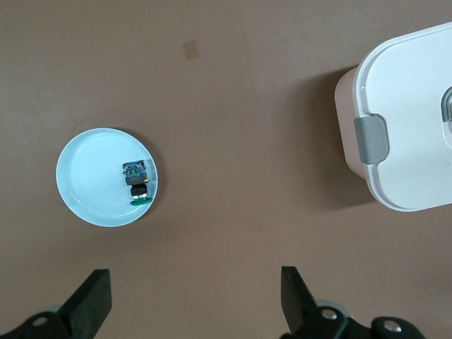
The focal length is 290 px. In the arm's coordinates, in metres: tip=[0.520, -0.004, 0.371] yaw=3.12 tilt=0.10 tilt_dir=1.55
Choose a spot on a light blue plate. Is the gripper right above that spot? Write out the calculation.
Light blue plate: at (95, 191)
Going straight down, the gripper lands at: (210, 157)
Error right in the picture ~ -0.219 m
Error up in the picture ~ -0.060 m
Picture right, in the arm's axes = (cos(yaw), sin(yaw)) = (cos(3.12), sin(3.12)) = (-1.000, 0.022)
Picture up, in the arm's axes = (-sin(yaw), cos(yaw)) = (-0.022, -1.000)
Move = error right * picture right + error up * picture up = -0.219 * (-1.000, 0.022) + (-0.060) * (-0.022, -1.000) = (0.220, 0.055) m
Target = tip + move = (0.520, -0.004) + (0.220, 0.055) = (0.740, 0.051) m
Length of the move = sqrt(0.220**2 + 0.055**2) = 0.227 m
Lined up (within 0.02 m)? 0.227 >= 0.02, so no
